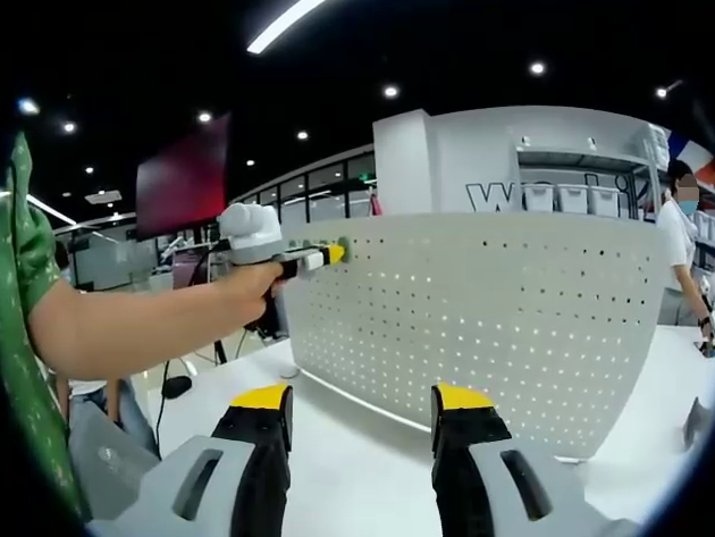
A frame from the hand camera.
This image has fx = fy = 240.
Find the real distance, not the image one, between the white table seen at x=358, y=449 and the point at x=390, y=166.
approx. 286.2cm
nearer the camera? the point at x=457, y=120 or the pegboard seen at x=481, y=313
the pegboard seen at x=481, y=313
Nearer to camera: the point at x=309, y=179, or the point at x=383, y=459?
the point at x=383, y=459
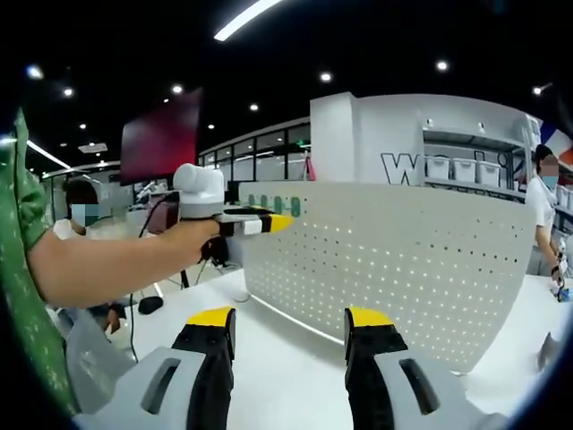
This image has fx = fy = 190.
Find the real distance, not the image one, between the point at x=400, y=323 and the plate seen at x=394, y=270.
approx. 11.9cm
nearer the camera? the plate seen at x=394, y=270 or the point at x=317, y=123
the plate seen at x=394, y=270
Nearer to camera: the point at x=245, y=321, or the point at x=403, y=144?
the point at x=245, y=321
